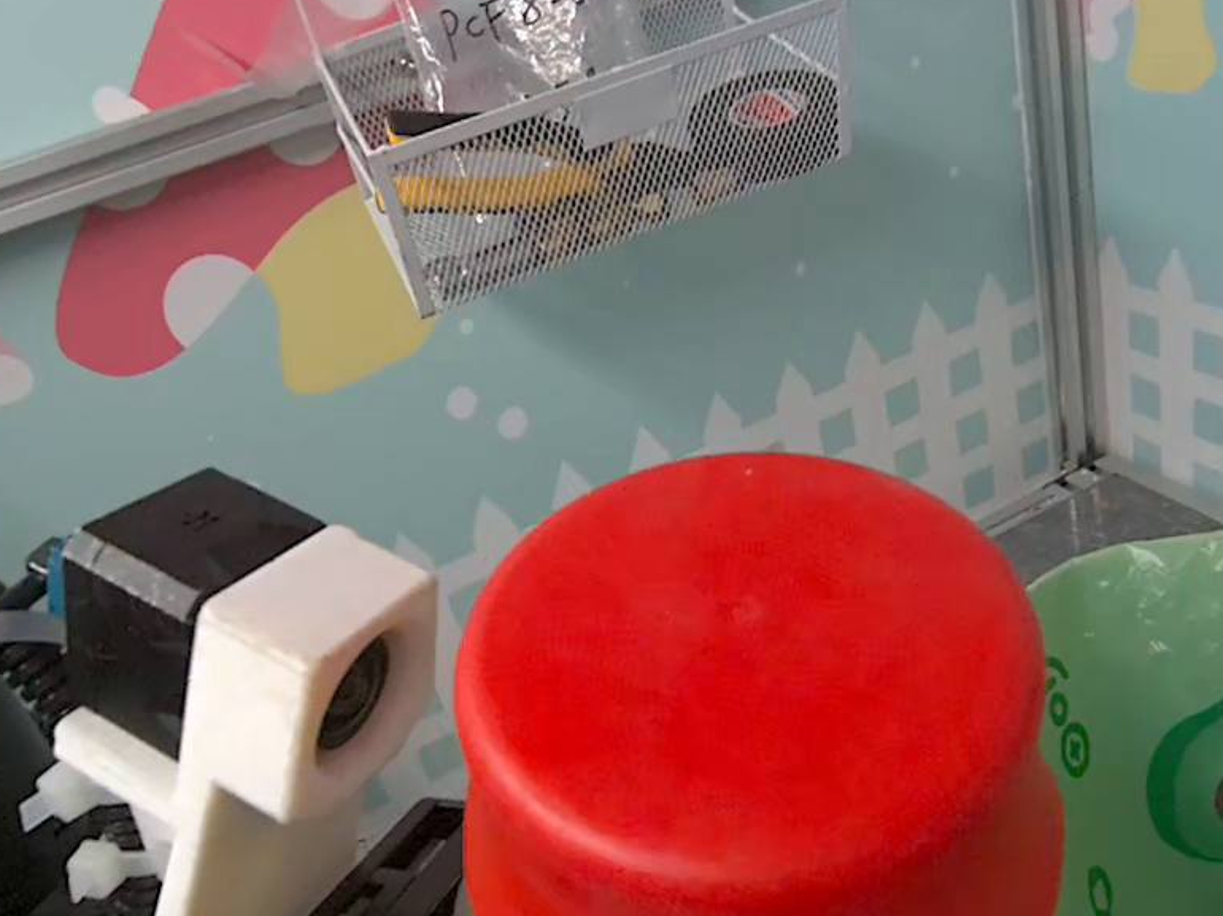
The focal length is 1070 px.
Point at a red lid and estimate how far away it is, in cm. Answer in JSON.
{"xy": [747, 670], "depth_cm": 11.1}
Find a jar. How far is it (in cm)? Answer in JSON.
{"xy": [758, 908], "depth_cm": 9.4}
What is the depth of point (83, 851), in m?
0.204
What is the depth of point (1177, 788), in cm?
33.2
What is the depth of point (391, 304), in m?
0.663
